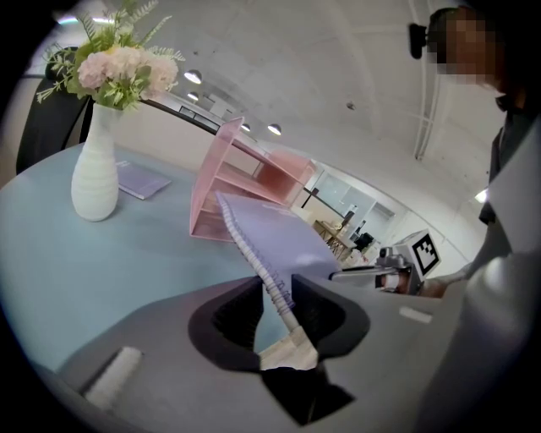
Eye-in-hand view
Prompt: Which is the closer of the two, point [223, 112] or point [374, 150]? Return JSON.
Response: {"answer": "point [374, 150]"}

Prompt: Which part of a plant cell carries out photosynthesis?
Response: The chloroplast

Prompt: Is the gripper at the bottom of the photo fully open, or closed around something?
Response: Closed around something

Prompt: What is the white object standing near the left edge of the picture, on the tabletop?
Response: A vase

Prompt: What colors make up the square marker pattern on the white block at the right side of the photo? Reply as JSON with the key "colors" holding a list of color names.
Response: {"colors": ["black", "white"]}

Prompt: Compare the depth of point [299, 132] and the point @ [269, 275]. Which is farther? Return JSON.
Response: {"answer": "point [299, 132]"}

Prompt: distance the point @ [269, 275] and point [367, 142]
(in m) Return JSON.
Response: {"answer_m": 4.35}

